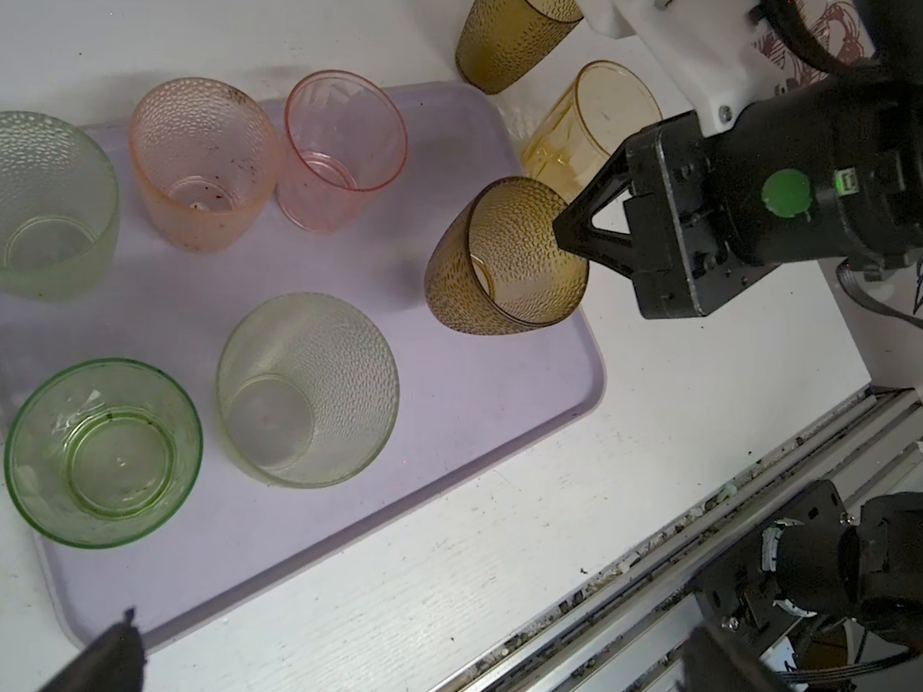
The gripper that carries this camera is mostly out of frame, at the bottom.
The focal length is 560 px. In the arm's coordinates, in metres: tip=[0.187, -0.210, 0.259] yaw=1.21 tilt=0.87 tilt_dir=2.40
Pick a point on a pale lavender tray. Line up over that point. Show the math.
Pale lavender tray: pixel (493, 393)
Going straight down, the gripper lands at: (227, 569)
Error right in the image ~ 0.175 m
Error up in the image ~ 0.107 m
Image right, in the arm's axes = (cos(yaw), sin(yaw)) = (cos(1.21), sin(1.21)) = (0.353, 0.936)
Image up, in the arm's axes = (-sin(yaw), cos(yaw)) = (-0.936, 0.353)
Move = error right * image right + error up * image up = 0.175 * (0.353, 0.936) + 0.107 * (-0.936, 0.353) = (-0.038, 0.202) m
Goal = tip + move = (0.187, -0.210) + (-0.038, 0.202) = (0.149, -0.008) m
Distance to move = sqrt((-0.038)**2 + 0.202**2) = 0.206 m
Lined up before the move (within 0.02 m)? 0.206 >= 0.02, so no
